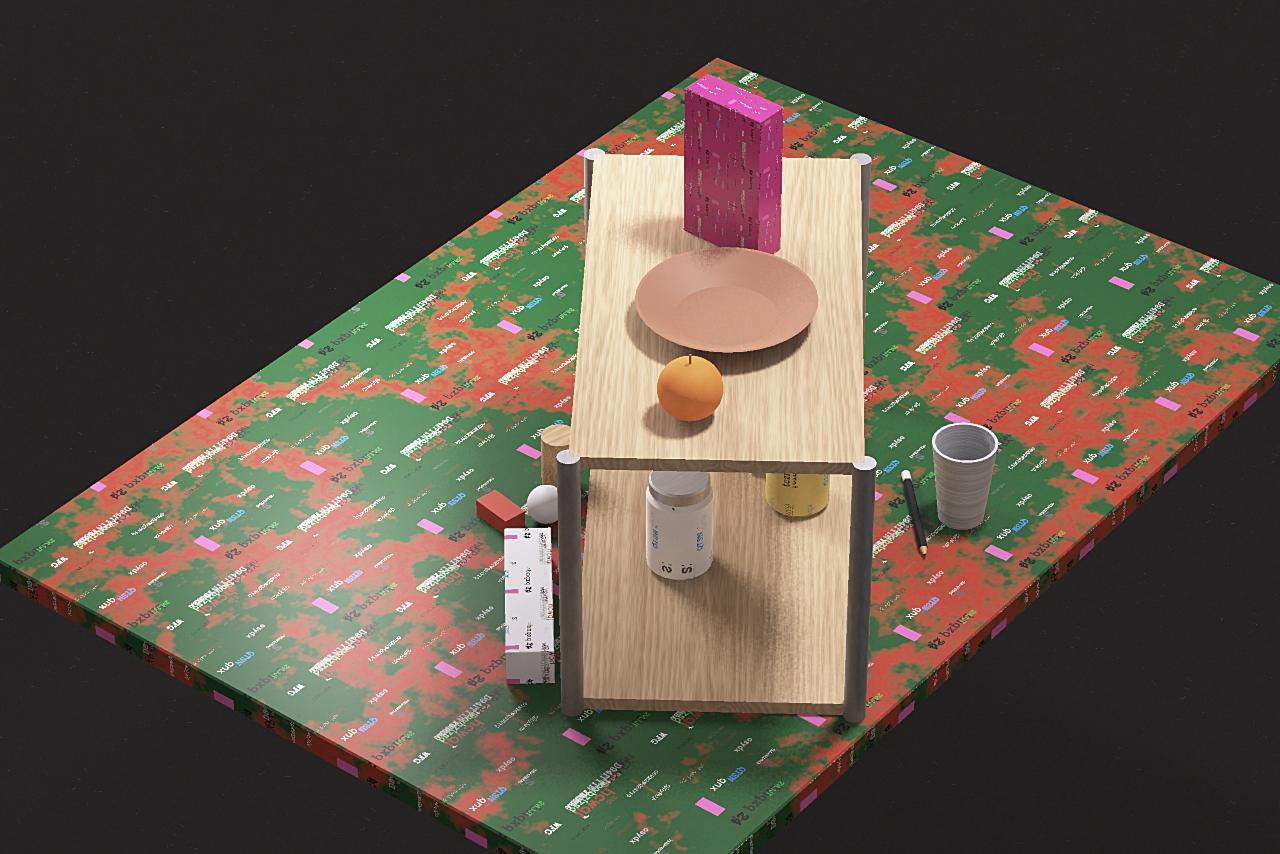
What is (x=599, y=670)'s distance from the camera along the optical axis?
383.6 centimetres

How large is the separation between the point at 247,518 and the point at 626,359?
516 millimetres

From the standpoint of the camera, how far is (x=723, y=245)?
153.37 inches

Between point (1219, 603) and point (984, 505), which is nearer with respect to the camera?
point (984, 505)

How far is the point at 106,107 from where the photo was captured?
6393 mm

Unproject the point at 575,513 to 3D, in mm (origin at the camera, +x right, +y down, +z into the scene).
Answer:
(-60, 80, 3657)

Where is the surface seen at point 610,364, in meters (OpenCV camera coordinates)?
(-0.028, -0.059, 3.745)

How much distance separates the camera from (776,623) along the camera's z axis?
389.3 cm

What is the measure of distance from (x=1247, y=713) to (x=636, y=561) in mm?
1484

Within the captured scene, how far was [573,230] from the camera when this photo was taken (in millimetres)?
4471

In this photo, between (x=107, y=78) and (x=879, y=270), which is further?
(x=107, y=78)

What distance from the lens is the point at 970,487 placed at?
13.102 ft

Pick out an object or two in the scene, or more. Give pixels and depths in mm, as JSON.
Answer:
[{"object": "jar", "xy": [679, 524], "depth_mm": 3896}, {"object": "cup", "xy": [963, 473], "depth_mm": 3980}]

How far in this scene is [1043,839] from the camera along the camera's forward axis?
500.4 centimetres

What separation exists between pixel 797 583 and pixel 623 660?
20.9 cm

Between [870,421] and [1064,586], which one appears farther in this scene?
[1064,586]

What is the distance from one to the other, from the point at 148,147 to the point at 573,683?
8.886 feet

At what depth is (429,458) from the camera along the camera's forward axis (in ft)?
13.554
